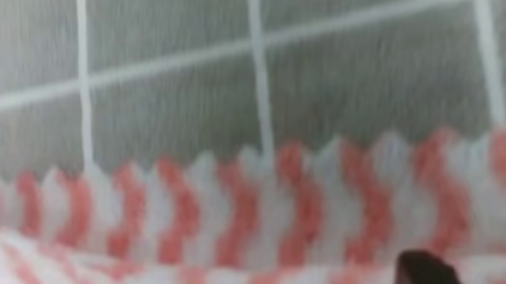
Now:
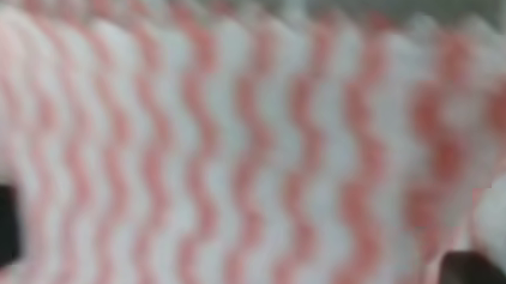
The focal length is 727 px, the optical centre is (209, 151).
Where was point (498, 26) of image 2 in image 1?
[261, 145]
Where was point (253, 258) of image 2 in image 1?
out of view
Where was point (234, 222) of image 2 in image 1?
out of view
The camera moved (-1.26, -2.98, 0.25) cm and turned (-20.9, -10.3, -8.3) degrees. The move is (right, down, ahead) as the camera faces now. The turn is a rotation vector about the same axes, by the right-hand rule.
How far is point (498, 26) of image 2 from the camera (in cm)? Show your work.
Match in image 1: (261, 145)
Lens distortion: small
Corrected for the turn = (261, 145) rotated by (20.9, 10.3, 8.3) degrees = (427, -119)
Disparity in y = -119 - 26 = -145 px
Pixels from centre = -119 - 151 = -270 px
Depth = (focal length · move down - pixels from centre · move ahead) / disparity = (727 · (-2.98) - (-270) · 0.25) / (-145) = (-2166.46 - (-67.5)) / (-145) = -2098.96 / (-145) = 14.5 cm
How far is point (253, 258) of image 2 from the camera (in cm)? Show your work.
Match in image 1: out of view, so can't triangulate
Depth ≈ 17.5 cm
